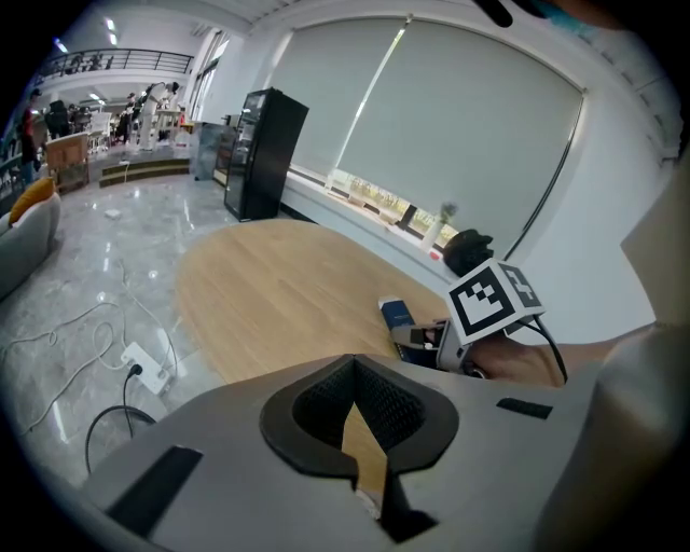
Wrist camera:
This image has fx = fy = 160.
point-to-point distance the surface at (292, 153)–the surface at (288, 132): 188 millimeters
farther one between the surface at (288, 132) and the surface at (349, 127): the surface at (349, 127)
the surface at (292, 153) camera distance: 1150 millimeters
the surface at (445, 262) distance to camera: 1077 millimeters
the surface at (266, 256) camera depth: 307 millimeters
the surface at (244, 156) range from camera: 939 millimeters
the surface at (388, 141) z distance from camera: 1132 millimeters
